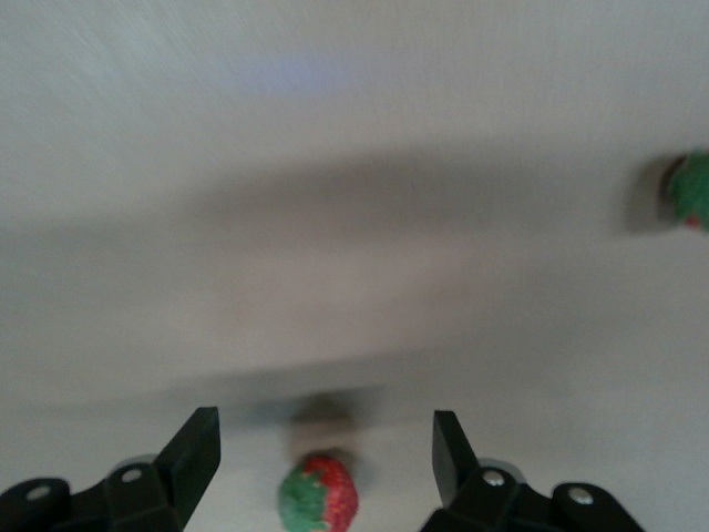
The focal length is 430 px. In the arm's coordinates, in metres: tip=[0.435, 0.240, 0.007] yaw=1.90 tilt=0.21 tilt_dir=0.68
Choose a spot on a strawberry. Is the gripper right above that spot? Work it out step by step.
Strawberry: at (319, 494)
Where the gripper would land: (328, 401)
Error right in the picture: about -0.005 m
Error up in the picture: about -0.029 m
Picture right, in the arm's axes = (cos(yaw), sin(yaw)) = (cos(1.90), sin(1.90)) = (-0.323, 0.946)
Picture up, in the arm's axes = (-sin(yaw), cos(yaw)) = (-0.946, -0.323)
Move = error right * picture right + error up * picture up = -0.005 * (-0.323, 0.946) + (-0.029) * (-0.946, -0.323) = (0.029, 0.005) m
New position = tip + move = (0.435, 0.240) + (0.029, 0.005) = (0.464, 0.245) m
Distance to move = sqrt(0.029^2 + 0.005^2) = 0.029 m
Lined up (within 0.02 m)? 0.029 >= 0.02, so no
